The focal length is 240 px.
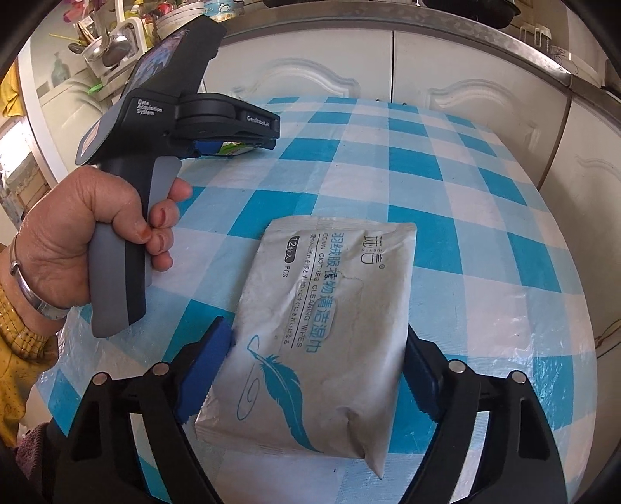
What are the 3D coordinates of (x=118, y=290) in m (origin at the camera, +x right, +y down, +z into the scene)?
(-0.106, 0.019, 0.099)

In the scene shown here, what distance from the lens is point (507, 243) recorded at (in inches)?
5.94

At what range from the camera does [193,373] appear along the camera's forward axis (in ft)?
0.224

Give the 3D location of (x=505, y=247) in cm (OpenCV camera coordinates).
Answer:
(15.8, -0.8, 14.8)

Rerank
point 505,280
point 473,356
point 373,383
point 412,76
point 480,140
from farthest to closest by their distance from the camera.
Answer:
1. point 412,76
2. point 480,140
3. point 505,280
4. point 473,356
5. point 373,383

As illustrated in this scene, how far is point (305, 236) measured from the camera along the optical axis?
0.136 m

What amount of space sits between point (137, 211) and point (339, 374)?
124 millimetres

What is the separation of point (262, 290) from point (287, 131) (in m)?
0.244

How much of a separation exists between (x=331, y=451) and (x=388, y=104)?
1.588ft

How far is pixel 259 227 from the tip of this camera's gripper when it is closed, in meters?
0.083

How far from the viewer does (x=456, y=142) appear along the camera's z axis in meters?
0.264

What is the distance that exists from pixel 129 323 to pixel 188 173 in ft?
0.629

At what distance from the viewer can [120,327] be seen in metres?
0.098

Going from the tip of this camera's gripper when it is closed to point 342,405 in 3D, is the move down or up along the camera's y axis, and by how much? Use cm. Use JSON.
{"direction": "down", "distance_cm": 2.1}

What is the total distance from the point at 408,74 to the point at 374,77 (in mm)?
66

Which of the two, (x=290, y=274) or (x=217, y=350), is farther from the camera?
(x=290, y=274)

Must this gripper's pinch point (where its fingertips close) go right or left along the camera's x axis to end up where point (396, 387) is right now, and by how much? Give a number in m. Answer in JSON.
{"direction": "right", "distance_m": 0.033}

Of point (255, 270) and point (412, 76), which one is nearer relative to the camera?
point (255, 270)

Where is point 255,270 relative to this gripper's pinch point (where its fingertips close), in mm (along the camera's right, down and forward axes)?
(-33, -29, 0)

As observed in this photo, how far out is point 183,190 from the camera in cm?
13.9

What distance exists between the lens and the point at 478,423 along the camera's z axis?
0.079 metres

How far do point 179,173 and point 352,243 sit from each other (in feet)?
0.758

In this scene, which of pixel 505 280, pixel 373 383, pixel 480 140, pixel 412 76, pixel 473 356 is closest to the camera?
pixel 373 383

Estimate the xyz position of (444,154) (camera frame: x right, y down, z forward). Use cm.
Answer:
(15.9, -12.4, 23.8)

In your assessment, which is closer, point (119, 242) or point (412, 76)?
point (119, 242)

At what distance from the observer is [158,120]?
0.083 meters

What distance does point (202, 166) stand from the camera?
243 mm
